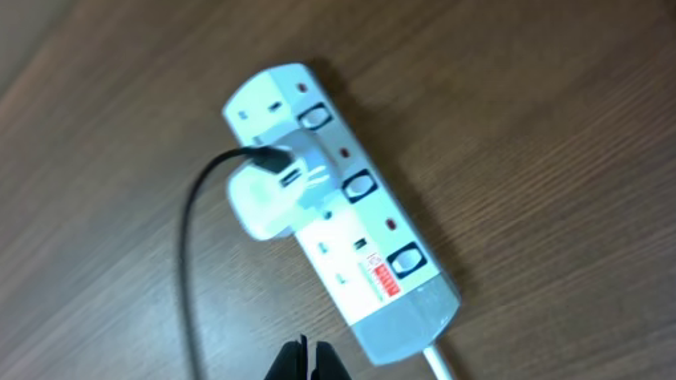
Prompt: From where the camera is, is pixel [559, 339] the more distant one compared to pixel [51, 4]? Reply YES or NO.
Response: NO

Prompt: distance from camera to pixel [581, 354]? In cm, please. Tell me briefly.
Response: Close to 24.7 centimeters.

Prompt: Could you estimate how far pixel [488, 91] is from the camera? In cm, please. Tell me briefly.
Response: Somewhere near 27.0 centimeters.

